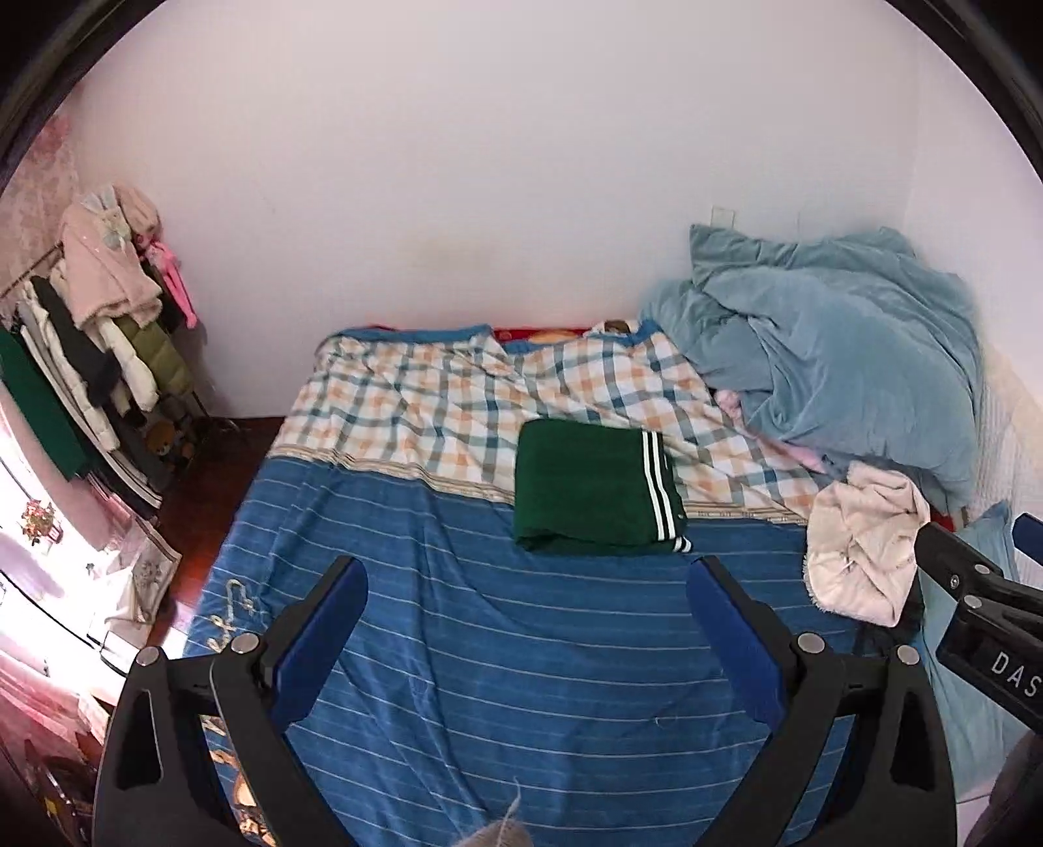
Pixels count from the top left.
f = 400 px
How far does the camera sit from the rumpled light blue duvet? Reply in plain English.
About 58.2 cm.
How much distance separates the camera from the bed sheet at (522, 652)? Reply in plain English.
57.8 cm.
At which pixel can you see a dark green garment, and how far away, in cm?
(590, 486), 72.1 cm
